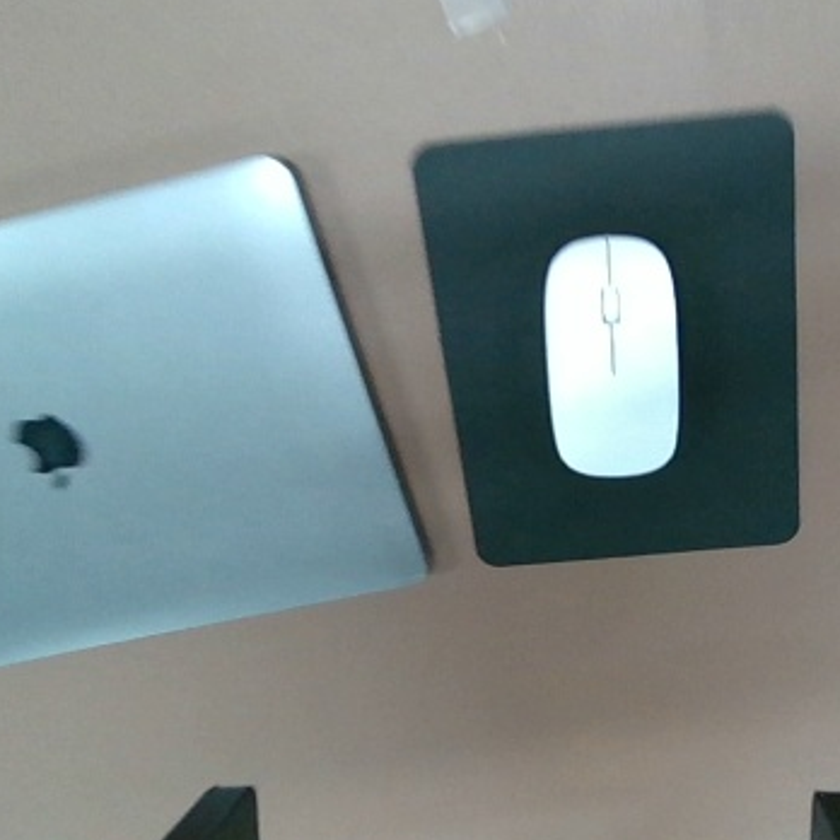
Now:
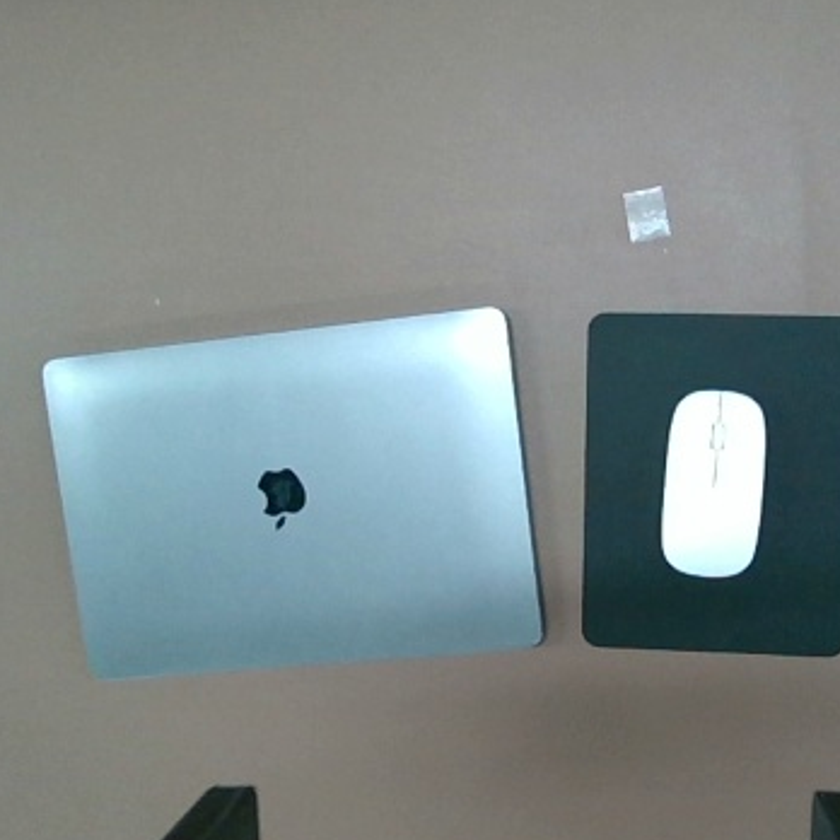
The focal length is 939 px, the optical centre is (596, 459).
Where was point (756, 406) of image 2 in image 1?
[658, 253]
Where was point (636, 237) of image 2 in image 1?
[456, 22]
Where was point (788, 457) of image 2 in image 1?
[706, 315]
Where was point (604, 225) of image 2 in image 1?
[407, 8]
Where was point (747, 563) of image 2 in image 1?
[669, 454]
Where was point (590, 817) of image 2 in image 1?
[521, 743]
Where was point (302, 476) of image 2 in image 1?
[71, 421]
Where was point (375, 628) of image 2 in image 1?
[219, 587]
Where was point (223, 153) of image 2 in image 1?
out of view
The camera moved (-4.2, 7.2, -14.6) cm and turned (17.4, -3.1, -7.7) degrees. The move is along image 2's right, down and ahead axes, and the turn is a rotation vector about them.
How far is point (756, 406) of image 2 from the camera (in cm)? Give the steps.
In image 1: (658, 253)
Lens distortion: small
Corrected for the turn = (658, 253) rotated by (-17.4, 3.1, 7.7) degrees = (716, 554)
Shift in y = 554 - 406 = 148 px
Pixels from centre = 554 - 459 = 95 px
Depth = (focal length × move down - pixels from centre × move ahead) / shift = (939 × 7.2 - 95 × (-14.6)) / 148 = (6760.8 - (-1387)) / 148 = 8147.8 / 148 = 55.1 cm
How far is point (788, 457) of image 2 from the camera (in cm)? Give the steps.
In image 1: (706, 315)
Lens distortion: small
Corrected for the turn = (706, 315) rotated by (-17.4, 3.1, 7.7) degrees = (758, 621)
Shift in y = 621 - 457 = 164 px
Pixels from centre = 621 - 459 = 162 px
Depth = (focal length × move down - pixels from centre × move ahead) / shift = (939 × 7.2 - 162 × (-14.6)) / 164 = (6760.8 - (-2365.2)) / 164 = 9126 / 164 = 55.6 cm
